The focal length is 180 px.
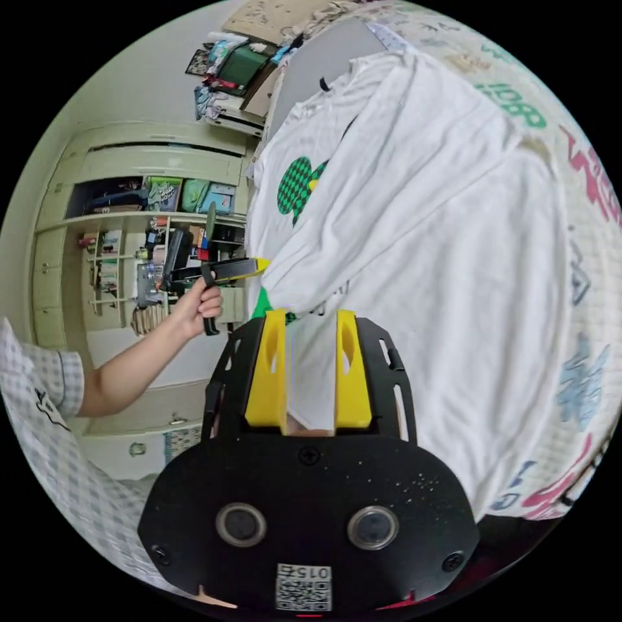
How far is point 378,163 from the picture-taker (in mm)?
164

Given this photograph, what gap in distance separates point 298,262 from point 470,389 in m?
0.282

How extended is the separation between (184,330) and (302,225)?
0.927ft

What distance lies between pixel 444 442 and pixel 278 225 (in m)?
0.443

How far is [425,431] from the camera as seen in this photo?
14.7cm

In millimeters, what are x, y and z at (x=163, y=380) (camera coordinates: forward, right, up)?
(2060, -2208, -918)

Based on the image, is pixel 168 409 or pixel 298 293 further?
pixel 168 409

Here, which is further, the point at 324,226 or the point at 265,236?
the point at 265,236

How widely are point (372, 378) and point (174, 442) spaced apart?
2.140 metres

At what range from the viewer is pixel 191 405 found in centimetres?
187.9

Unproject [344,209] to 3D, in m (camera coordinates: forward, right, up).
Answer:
(0.215, 0.040, 0.142)

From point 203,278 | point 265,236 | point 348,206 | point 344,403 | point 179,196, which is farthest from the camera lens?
point 179,196

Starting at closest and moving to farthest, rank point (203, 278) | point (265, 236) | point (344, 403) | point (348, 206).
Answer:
1. point (344, 403)
2. point (348, 206)
3. point (203, 278)
4. point (265, 236)

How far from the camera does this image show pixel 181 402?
6.264ft

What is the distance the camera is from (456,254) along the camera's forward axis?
12.4 cm

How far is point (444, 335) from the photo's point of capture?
0.139m

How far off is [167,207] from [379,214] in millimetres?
2317

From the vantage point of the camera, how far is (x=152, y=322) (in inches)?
63.72

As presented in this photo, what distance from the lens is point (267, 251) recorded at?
0.402 metres

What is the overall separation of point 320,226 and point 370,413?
0.256 metres

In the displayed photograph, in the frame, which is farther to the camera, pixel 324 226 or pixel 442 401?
pixel 324 226

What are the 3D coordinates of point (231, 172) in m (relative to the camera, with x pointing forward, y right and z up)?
(1.657, -0.987, 1.739)

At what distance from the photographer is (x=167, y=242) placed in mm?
1432
